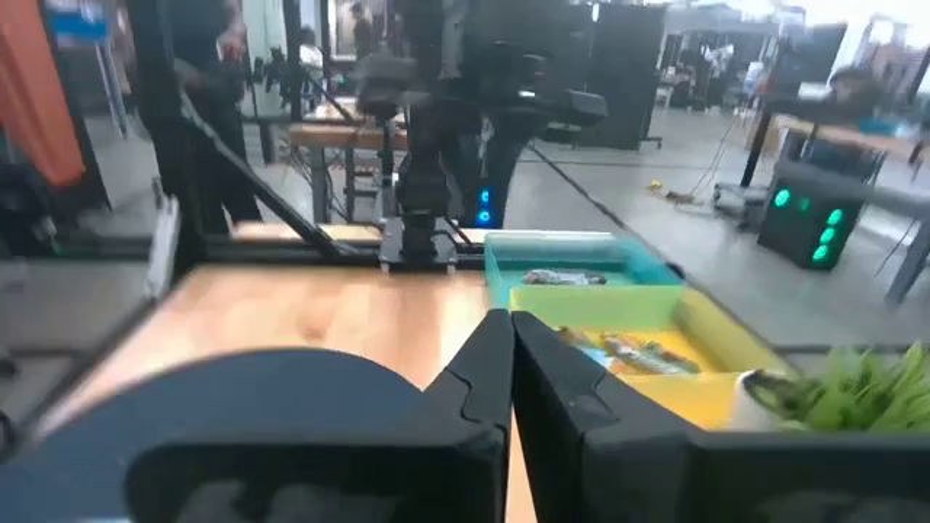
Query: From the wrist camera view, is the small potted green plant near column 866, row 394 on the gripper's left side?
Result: Nope
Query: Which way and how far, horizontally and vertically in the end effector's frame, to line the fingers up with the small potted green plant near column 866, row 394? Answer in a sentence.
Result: The sideways and vertical offset from the gripper's axis to the small potted green plant near column 866, row 394 is 0.275 m to the right and 0.150 m down.
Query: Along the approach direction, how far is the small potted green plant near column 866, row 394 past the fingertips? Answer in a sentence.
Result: The gripper's remaining advance to be level with the small potted green plant near column 866, row 394 is 0.178 m.
